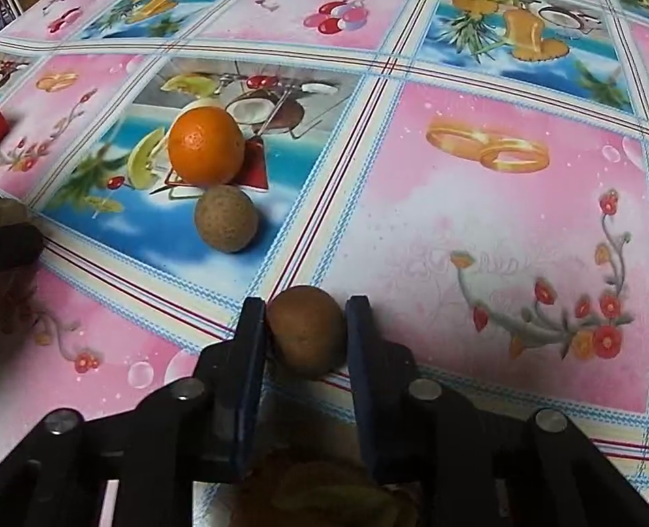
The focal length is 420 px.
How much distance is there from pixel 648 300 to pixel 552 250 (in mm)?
45

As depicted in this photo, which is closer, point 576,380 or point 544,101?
point 576,380

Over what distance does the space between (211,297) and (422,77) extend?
14.1cm

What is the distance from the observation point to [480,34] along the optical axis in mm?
204

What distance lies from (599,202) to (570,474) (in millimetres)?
127

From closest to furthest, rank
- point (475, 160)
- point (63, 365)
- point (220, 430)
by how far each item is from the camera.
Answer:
point (220, 430) < point (63, 365) < point (475, 160)

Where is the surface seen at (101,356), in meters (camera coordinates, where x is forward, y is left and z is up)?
(0.133, 0.079, -0.036)

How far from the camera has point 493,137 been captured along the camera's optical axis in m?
0.163

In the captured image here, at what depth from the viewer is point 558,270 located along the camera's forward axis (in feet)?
0.431

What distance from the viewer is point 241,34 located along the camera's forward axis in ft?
0.749

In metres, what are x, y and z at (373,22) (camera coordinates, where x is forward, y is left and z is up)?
(0.219, -0.031, 0.141)

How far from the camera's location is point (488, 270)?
0.135 metres

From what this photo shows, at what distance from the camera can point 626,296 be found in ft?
0.399

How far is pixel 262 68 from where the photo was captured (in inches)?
8.06

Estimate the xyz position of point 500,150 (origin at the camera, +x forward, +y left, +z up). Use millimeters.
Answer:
(160, -74, 45)

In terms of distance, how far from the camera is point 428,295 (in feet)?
0.438

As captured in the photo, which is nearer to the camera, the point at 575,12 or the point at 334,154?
the point at 334,154

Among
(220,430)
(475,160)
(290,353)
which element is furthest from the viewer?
(475,160)

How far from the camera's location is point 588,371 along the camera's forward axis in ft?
0.370

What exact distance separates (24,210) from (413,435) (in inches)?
7.38

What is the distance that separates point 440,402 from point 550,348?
6.8 centimetres

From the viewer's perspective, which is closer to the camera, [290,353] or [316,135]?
[290,353]

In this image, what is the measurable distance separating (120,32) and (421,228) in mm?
277
